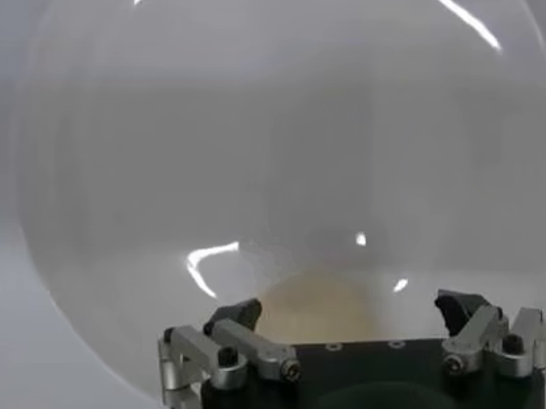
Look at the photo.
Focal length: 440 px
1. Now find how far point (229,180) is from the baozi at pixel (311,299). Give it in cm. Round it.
9
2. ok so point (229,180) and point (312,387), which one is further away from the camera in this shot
point (229,180)
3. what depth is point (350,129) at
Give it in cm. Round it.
26
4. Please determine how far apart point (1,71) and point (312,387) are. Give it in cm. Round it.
25
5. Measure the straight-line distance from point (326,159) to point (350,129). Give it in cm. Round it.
2
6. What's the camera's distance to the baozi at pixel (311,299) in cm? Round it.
26
